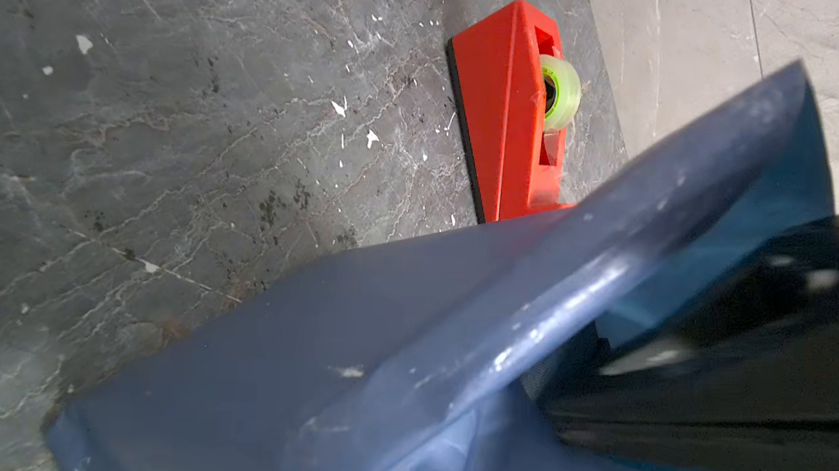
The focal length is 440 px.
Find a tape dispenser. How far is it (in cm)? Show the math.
Location: (509, 121)
Opposite edges: (459, 120), (580, 97)
Apparent size = √((580 − 459)² + (120 − 97)²) = 123 px
Real size ≈ 8.9 cm
Depth = focal length × real size ÷ apparent size = 440 × 8.9 ÷ 123 = 31.8 cm
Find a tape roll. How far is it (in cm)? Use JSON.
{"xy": [559, 87], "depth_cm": 30.7}
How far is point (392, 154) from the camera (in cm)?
27.7
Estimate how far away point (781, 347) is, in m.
0.072
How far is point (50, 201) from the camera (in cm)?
14.9
